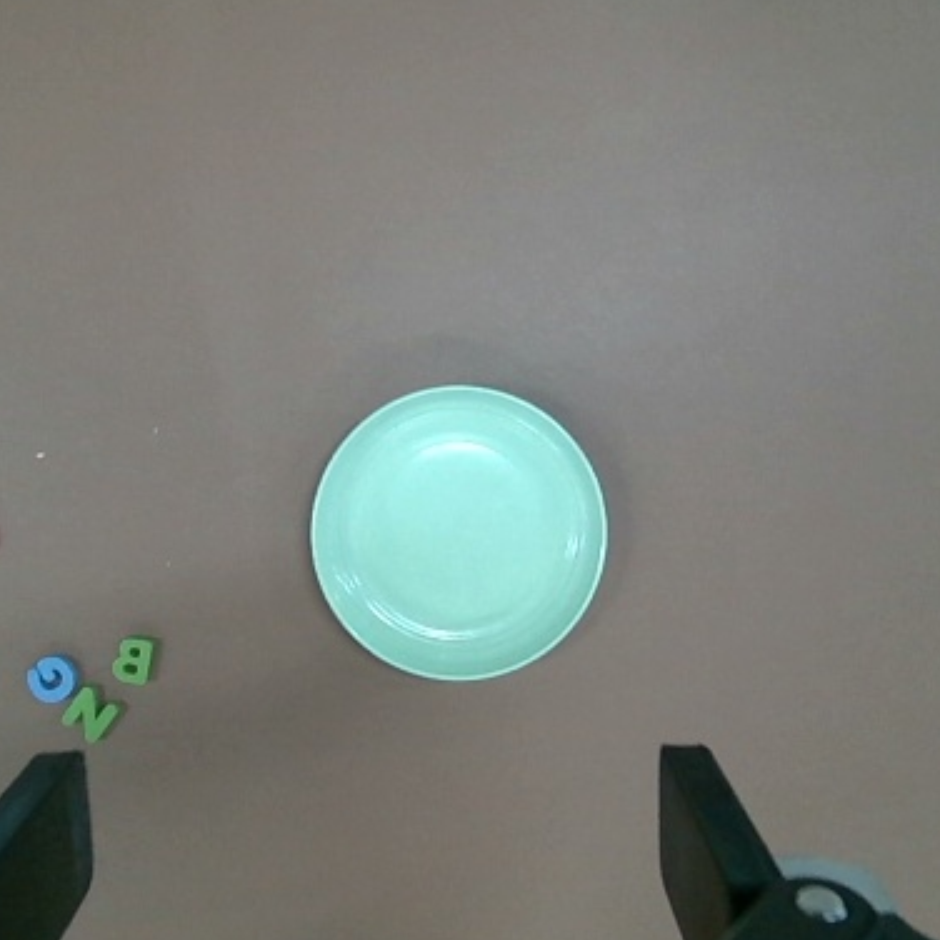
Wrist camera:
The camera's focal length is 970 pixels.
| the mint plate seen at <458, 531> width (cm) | 19.9 |
